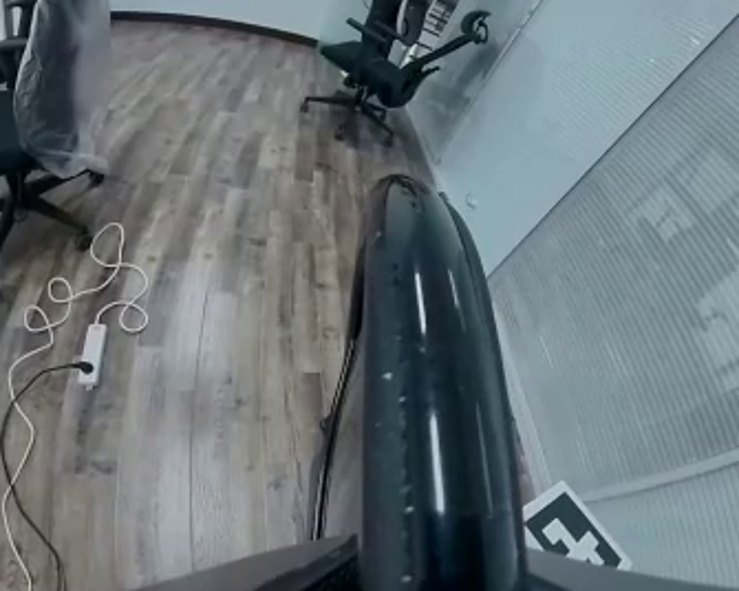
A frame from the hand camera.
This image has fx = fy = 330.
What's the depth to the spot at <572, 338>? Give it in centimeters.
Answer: ~114.2 cm
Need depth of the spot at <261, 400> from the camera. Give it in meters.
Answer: ~1.034 m
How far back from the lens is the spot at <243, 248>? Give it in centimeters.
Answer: ~140.3 cm
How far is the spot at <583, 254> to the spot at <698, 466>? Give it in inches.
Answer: ~33.6 in
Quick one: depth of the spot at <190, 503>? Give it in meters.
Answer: ~0.780 m
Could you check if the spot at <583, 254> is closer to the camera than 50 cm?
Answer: Nope
